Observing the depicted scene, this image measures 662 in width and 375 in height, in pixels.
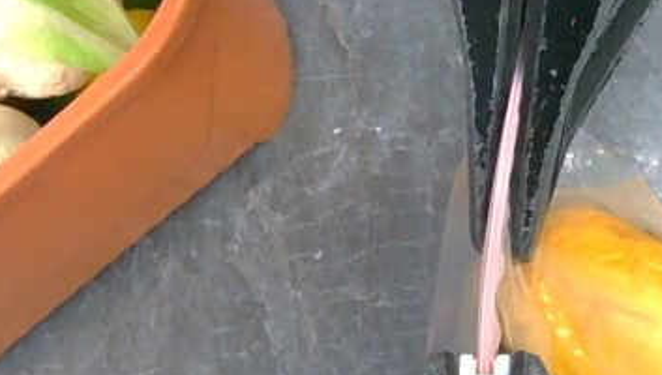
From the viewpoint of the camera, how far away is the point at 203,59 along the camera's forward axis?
36.5 centimetres

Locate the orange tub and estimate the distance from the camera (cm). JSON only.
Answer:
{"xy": [62, 218], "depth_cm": 39.0}

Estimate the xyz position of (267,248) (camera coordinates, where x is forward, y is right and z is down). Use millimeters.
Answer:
(479, -34, 35)

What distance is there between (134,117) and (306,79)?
157 mm

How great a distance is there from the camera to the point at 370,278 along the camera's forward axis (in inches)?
17.98

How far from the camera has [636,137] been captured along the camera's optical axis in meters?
0.426

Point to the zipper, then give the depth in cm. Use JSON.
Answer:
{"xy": [501, 218], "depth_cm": 15.6}

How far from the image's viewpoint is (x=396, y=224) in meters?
0.458

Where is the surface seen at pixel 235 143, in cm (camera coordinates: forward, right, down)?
(45.2, -4.8, -2.2)

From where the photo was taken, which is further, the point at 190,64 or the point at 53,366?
the point at 53,366

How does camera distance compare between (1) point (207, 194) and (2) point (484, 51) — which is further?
(1) point (207, 194)

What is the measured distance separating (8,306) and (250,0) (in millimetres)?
194

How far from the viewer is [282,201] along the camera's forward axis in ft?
1.580

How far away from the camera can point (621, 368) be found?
0.215 meters

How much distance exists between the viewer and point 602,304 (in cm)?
21.6

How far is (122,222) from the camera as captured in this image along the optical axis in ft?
1.452

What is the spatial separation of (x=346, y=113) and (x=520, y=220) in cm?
32.8

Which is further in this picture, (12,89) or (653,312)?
(12,89)

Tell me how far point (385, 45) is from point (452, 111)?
5.7 centimetres
